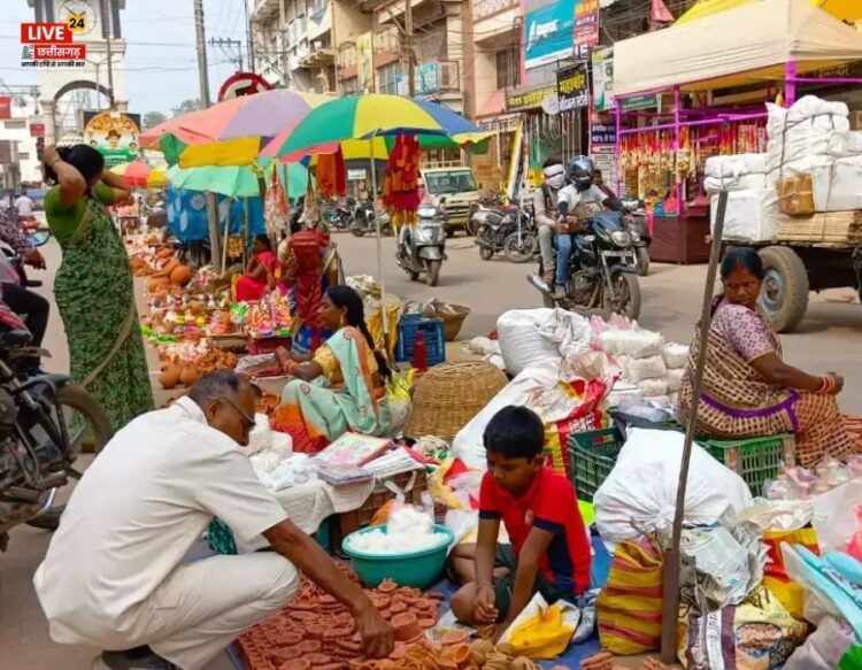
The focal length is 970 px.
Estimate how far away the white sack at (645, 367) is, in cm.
637.9
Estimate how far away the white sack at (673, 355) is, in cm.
662.5
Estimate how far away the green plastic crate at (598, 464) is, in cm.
488.7
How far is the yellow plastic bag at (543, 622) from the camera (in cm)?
339.3
